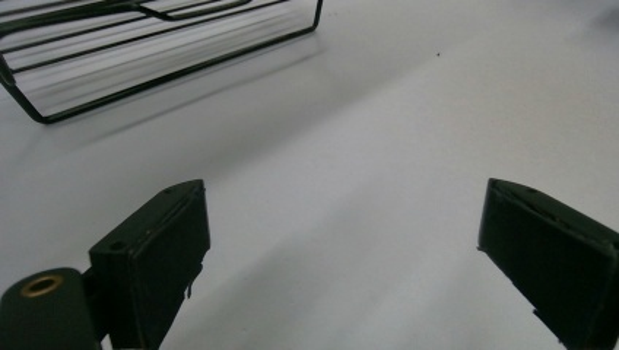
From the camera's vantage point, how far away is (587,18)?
33.9 centimetres

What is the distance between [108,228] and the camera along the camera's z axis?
0.142 metres

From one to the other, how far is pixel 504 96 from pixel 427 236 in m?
0.148

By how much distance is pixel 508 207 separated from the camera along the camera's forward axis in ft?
0.265

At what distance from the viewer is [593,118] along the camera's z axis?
232mm

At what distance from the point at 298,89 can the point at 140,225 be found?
163 millimetres

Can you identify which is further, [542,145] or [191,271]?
[542,145]

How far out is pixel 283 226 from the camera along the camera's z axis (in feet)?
0.498

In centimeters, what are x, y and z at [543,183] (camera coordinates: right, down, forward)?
(13.9, 0.5, 18.7)

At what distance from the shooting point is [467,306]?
0.139 metres

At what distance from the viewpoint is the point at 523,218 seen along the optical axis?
77 millimetres

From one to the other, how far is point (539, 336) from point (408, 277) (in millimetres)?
59

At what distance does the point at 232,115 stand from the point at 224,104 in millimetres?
12

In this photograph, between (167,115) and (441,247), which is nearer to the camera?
(441,247)

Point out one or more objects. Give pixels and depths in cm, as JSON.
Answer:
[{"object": "rack", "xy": [148, 50], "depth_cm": 22.1}]

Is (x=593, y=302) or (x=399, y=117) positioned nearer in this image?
(x=593, y=302)

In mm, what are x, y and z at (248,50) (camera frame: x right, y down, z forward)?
(-45, -92, 233)

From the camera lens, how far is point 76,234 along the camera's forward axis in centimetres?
13.9
